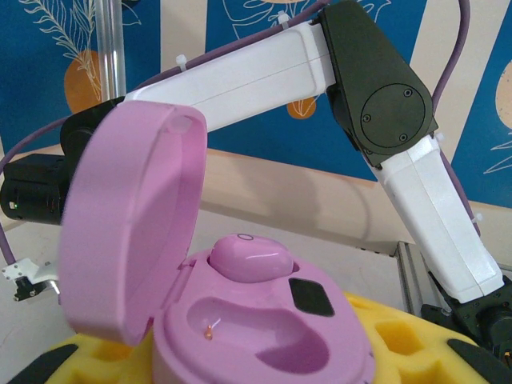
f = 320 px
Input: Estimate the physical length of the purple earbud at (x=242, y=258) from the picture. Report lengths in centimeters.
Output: My estimate is 2.1 cm.
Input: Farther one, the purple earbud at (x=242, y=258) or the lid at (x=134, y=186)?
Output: The purple earbud is further away.
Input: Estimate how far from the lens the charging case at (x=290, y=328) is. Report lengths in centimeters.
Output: Maybe 5.9 cm.
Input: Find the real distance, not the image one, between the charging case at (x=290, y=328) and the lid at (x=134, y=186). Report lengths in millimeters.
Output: Approximately 38 mm.
